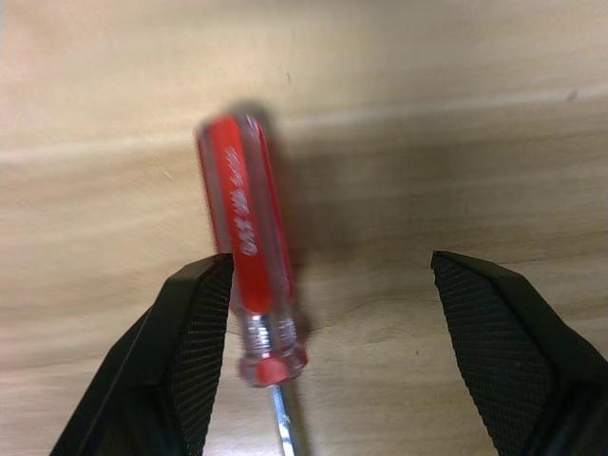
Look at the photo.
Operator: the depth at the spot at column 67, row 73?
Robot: Approx. 0.133 meters.
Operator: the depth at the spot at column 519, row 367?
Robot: Approx. 0.066 meters.
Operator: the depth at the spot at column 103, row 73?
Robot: Approx. 0.132 meters.
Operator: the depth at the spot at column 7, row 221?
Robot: Approx. 0.133 meters.
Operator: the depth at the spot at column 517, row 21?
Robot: Approx. 0.126 meters.
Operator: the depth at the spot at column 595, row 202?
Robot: Approx. 0.125 meters.
